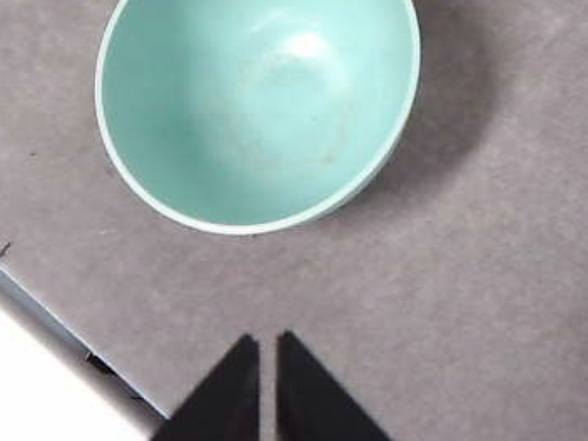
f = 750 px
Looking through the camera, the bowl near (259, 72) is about 316 mm away.
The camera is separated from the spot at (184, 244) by 316 mm.
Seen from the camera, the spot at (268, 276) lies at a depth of 305 mm.
